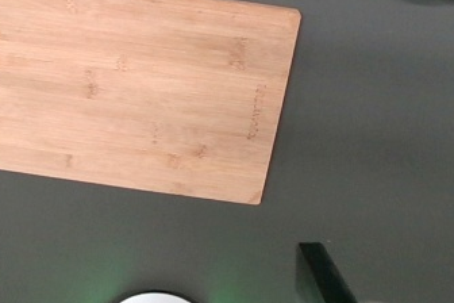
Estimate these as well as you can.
Horizontally, the cutting board at (135, 89) is offset from the gripper to the left.
Seen from the camera, the cutting board at (135, 89) lies at a depth of 58.3 centimeters.
In end-effector coordinates, the vertical delta from the gripper's pointing axis to the cutting board at (135, 89) is 1.4 centimeters up.
